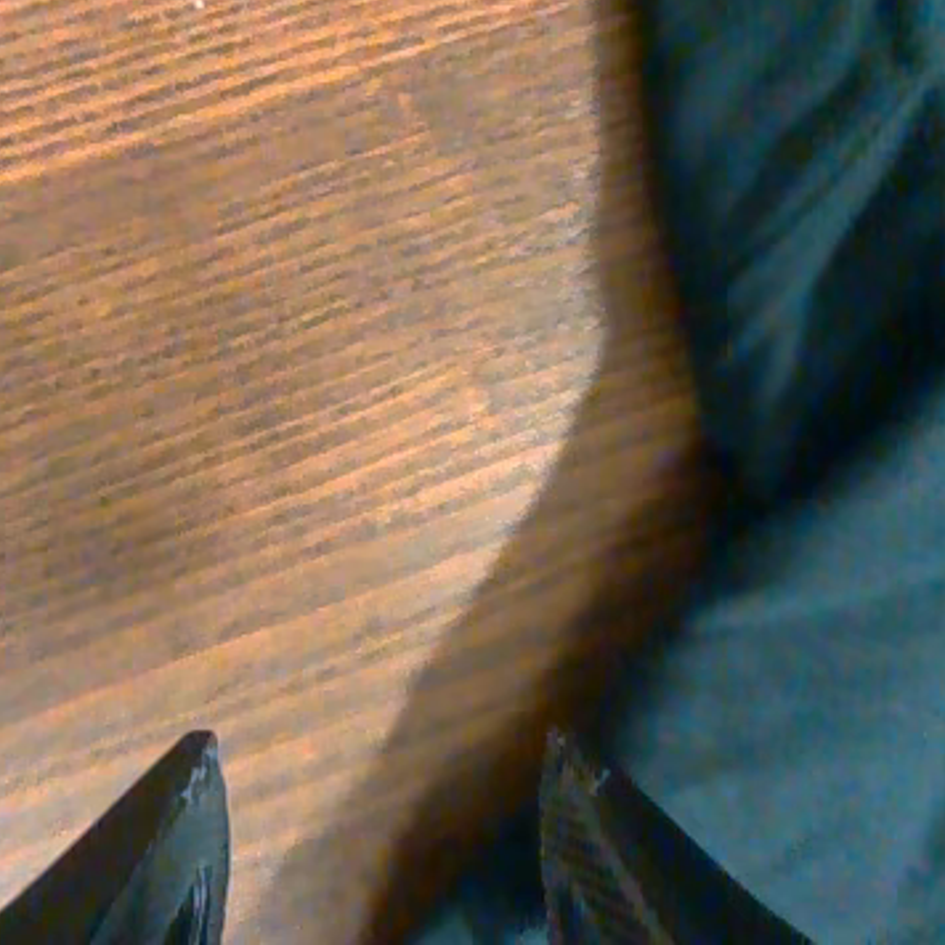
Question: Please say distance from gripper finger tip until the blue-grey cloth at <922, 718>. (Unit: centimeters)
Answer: 8.9 cm

